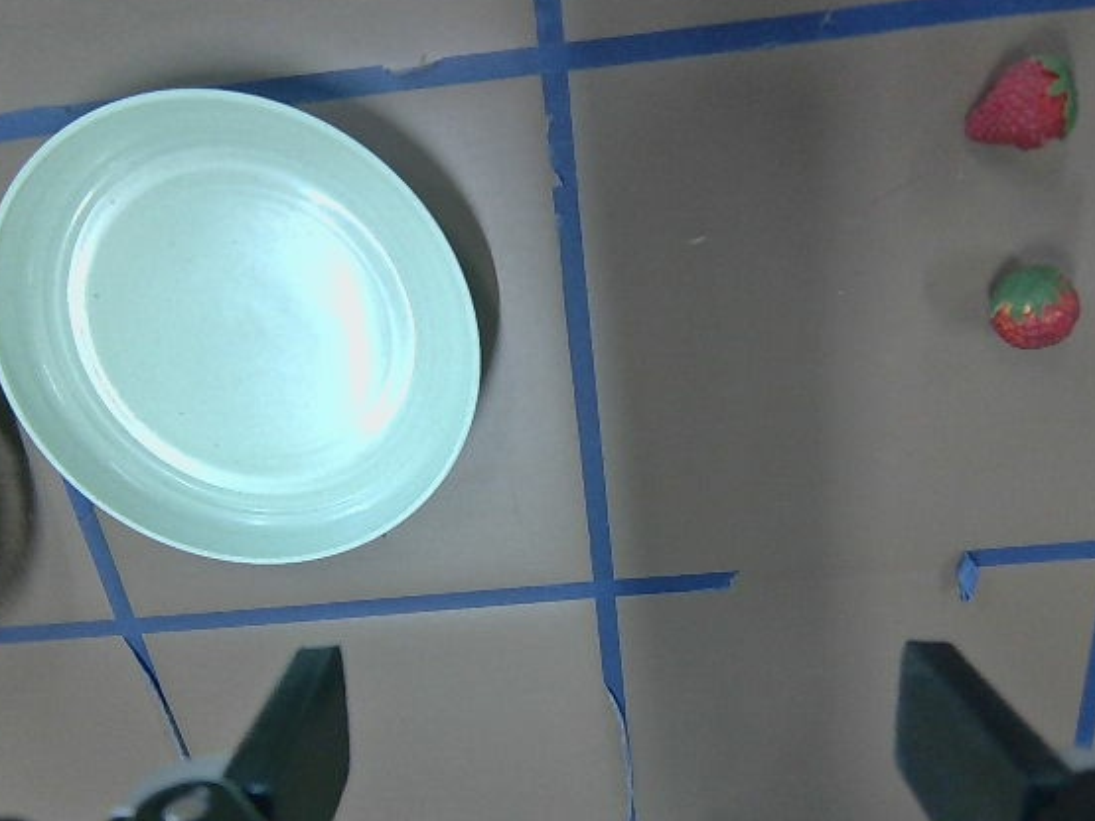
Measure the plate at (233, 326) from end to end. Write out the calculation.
True size ≈ 19.6 cm
Opposite edges: (29, 158), (433, 494)
Size in pixels = √((433 - 29)² + (494 - 158)²) = 525 px
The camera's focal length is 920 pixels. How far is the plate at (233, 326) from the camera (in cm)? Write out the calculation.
Depth = focal length × true size / size in pixels = 920 × 19.6 / 525 = 34.3 cm
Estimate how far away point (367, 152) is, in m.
0.332
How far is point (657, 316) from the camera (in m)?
0.380
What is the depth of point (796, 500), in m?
0.415
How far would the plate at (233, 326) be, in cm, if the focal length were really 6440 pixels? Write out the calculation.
Depth = focal length × true size / size in pixels = 6440 × 19.6 / 525 = 240.4 cm
